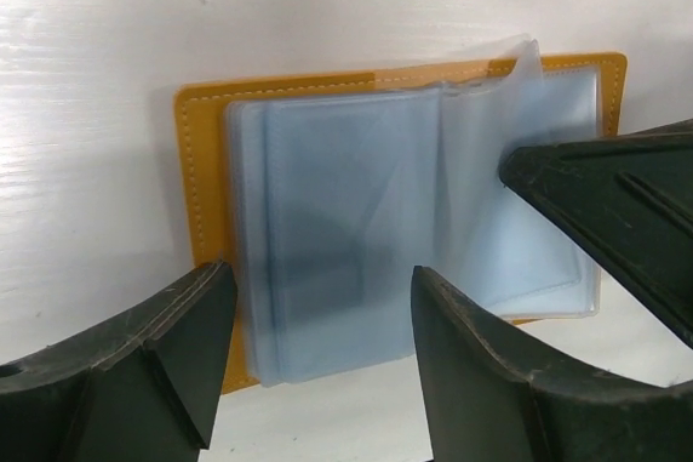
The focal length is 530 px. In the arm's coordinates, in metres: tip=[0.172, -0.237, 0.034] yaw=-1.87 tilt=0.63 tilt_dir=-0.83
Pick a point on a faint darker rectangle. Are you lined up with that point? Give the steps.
Faint darker rectangle: pixel (319, 275)
Going straight down, the gripper lands at: (307, 255)
Error right in the image ~ 0.005 m
Error up in the image ~ -0.008 m
Image right, in the arm's axes = (cos(yaw), sin(yaw)) = (cos(-1.87), sin(-1.87)) = (-0.295, -0.956)
Image up, in the arm's axes = (-sin(yaw), cos(yaw)) = (0.956, -0.295)
Move = error right * image right + error up * image up = 0.005 * (-0.295, -0.956) + (-0.008) * (0.956, -0.295) = (-0.009, -0.002) m
Target = tip + move = (0.172, -0.237) + (-0.009, -0.002) = (0.163, -0.239) m
Length of the move = sqrt((-0.009)**2 + (-0.002)**2) = 0.009 m
Lined up (within 0.02 m)? 0.009 < 0.02, so yes
